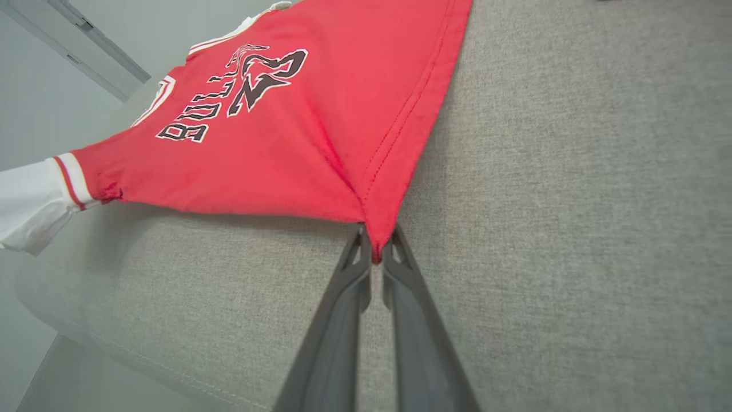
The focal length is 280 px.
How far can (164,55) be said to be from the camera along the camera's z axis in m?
0.878

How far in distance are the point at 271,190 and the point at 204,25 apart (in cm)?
87.2

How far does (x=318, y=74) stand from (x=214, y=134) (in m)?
0.103

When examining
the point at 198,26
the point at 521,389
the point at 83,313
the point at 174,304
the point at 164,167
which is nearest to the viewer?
the point at 521,389

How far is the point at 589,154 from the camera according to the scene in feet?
0.387

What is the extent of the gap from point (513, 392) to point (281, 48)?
0.303m

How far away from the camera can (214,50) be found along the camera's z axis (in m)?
0.361

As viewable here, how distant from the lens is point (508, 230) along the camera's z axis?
120 millimetres

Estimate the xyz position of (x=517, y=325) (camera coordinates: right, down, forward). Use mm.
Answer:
(59, 47, 108)

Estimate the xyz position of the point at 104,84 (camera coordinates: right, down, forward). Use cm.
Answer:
(-83.5, -38.4, 85.7)

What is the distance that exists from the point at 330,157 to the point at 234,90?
0.548 feet

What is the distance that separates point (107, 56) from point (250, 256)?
1.156 meters

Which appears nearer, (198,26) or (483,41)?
(483,41)

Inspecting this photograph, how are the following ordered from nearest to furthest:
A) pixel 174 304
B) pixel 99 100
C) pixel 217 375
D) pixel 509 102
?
1. pixel 509 102
2. pixel 217 375
3. pixel 174 304
4. pixel 99 100

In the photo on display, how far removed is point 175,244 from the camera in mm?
218

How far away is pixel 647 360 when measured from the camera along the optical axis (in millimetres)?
89

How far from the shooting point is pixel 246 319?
0.542 feet

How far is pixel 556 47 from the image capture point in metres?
0.147

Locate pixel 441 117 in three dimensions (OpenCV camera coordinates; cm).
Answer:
(4.2, -4.8, 15.6)

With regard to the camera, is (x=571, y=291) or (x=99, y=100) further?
(x=99, y=100)

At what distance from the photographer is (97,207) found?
31.4 centimetres

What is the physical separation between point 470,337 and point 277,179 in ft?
0.429

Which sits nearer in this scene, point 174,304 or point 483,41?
point 483,41
